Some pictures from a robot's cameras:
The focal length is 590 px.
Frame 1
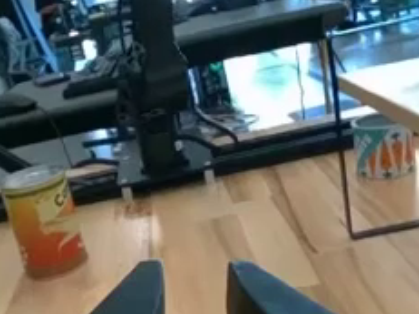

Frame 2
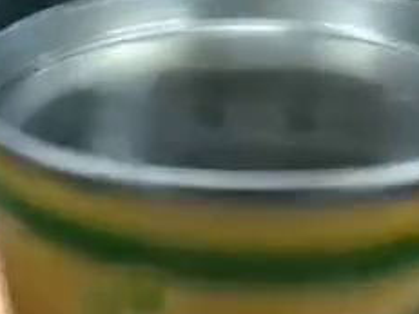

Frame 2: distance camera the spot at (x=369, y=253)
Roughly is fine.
About 0.05 m.
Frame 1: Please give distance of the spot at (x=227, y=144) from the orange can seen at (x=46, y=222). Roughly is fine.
Close to 0.33 m.
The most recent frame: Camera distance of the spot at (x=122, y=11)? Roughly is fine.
Depth: 0.09 m.
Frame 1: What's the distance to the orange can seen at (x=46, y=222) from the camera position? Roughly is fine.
Approximately 0.55 m.
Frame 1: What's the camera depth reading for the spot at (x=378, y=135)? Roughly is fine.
Depth: 0.65 m.
